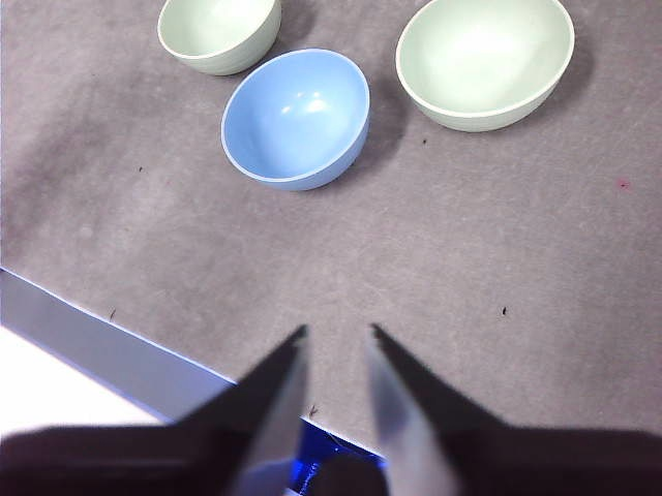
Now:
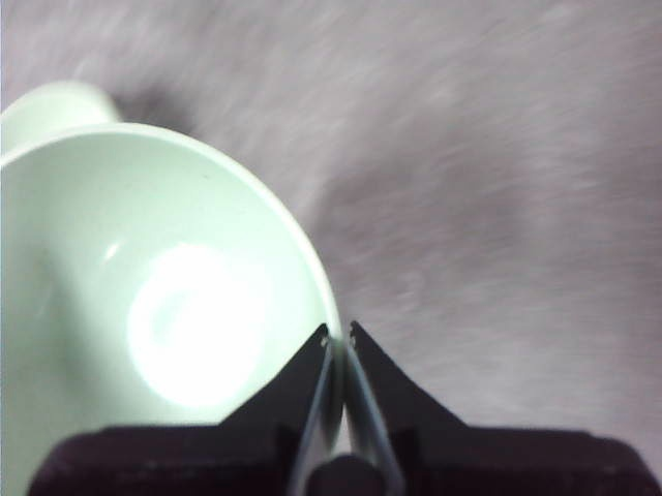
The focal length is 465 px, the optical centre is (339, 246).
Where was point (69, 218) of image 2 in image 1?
out of view
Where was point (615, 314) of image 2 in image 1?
[584, 105]
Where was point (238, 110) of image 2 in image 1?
out of view
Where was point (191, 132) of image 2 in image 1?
[309, 8]
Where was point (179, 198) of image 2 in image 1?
out of view
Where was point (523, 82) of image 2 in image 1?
out of view
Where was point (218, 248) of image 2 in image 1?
out of view
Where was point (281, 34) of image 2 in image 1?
out of view
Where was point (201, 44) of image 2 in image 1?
out of view
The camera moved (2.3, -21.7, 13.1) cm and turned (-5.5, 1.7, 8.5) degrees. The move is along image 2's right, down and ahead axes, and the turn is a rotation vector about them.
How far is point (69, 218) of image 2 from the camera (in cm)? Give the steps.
Match in image 1: out of view, so can't triangulate
Depth by eye ≈ 16.3 cm
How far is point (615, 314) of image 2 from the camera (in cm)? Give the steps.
Match in image 1: (584, 105)
Lens distortion: small
Without the rotation = (584, 105) rotated by (5.5, -1.7, -8.5) degrees = (548, 22)
Disparity in y = 22 - 314 = -292 px
Pixels from centre = 22 - 246 = -224 px
Depth = (focal length · move down - pixels from centre · move ahead) / disparity = (465 · (-21.7) - (-224) · 13.1) / (-292) = (-10090.5 - (-2934.4)) / (-292) = -7156.1 / (-292) = 24.5 cm
